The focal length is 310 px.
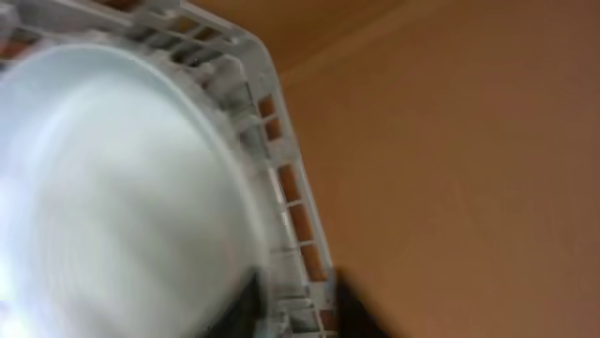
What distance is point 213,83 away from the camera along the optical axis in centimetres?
40.9

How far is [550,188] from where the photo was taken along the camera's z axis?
14.93 inches

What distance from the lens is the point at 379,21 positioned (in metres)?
0.449

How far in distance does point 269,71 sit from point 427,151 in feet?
0.822

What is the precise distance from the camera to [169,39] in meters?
0.324

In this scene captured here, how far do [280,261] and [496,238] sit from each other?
11.49 inches

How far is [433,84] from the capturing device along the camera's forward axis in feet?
1.418

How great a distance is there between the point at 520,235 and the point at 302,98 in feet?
1.223

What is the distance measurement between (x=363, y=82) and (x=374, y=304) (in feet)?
1.153

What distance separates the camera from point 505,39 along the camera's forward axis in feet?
1.290

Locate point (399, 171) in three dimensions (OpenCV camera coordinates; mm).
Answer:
(155, 5, 458)

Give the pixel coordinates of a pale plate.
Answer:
[113,189]

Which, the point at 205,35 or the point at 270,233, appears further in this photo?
the point at 270,233

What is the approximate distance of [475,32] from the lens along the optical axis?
40.7 cm

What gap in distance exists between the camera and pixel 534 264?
1.276 ft

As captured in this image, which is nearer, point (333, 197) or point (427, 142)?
point (427, 142)

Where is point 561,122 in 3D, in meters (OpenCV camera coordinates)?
(0.327, -0.056, 0.373)
